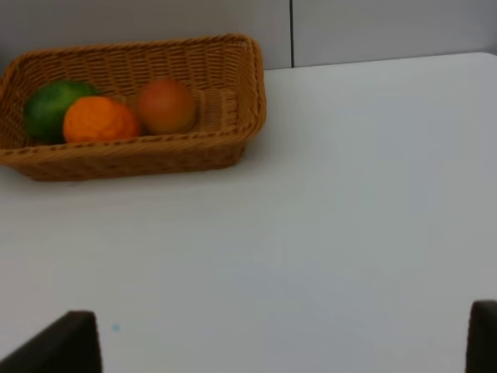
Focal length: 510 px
Input: Would the orange remain out ahead of the end effector after it moves 30 in forward?
Output: no
Input: Which way is the orange from the fingertips, left or right, and how far? Roughly is fine.
Output: 6 in left
